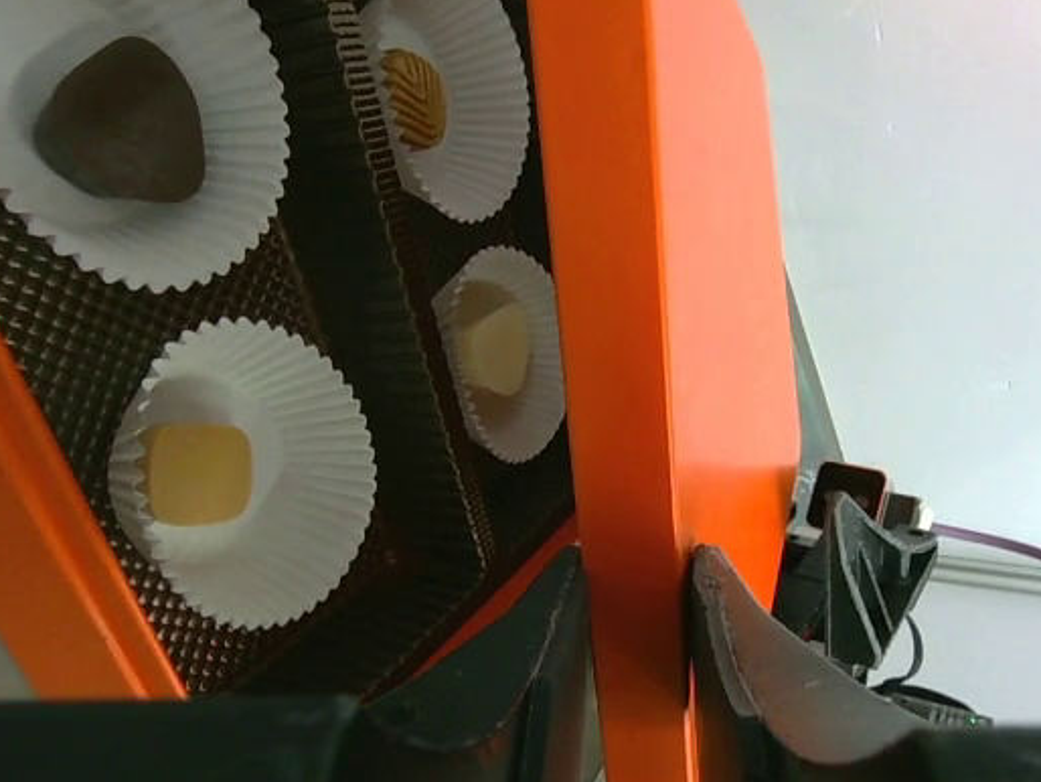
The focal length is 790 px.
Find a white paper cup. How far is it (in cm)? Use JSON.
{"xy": [262, 568], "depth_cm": 20.6}
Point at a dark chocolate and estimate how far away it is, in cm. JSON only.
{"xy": [118, 128], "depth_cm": 17.0}
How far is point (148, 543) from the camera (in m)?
0.17
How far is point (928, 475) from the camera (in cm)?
91.1
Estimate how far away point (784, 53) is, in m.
0.50
